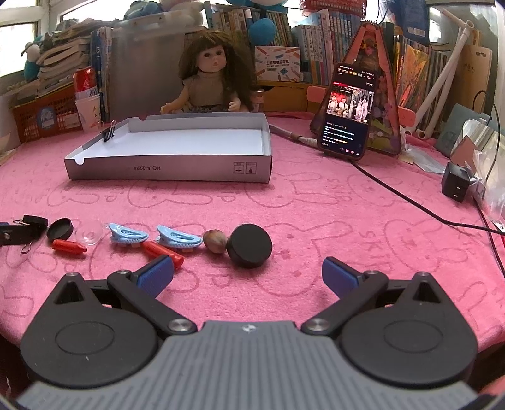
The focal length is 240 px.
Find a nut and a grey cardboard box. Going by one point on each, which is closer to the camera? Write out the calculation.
Nut: at (215, 241), depth ≈ 17.9 cm
Grey cardboard box: at (170, 172), depth ≈ 27.5 cm
Compare the depths: 17.9 < 27.5
Closer: nut
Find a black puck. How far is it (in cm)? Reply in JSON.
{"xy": [249, 246], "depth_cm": 17.3}
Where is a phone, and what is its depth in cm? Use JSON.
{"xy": [347, 110], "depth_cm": 34.4}
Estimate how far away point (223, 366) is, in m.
0.042
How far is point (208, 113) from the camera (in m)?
0.454
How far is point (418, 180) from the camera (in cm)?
31.3
